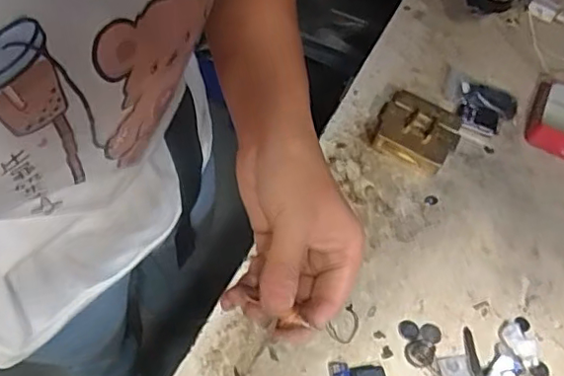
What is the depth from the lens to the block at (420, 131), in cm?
66.1
